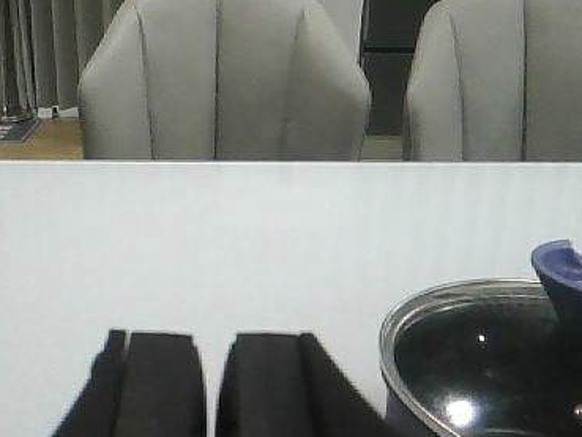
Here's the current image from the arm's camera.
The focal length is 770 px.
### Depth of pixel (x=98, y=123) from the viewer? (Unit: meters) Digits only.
1.23

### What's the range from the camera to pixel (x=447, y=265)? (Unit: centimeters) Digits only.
66

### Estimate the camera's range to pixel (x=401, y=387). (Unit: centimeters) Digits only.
32

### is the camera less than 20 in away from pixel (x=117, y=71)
no

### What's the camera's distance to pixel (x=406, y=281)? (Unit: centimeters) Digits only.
62

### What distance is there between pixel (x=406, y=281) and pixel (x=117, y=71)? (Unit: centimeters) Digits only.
78

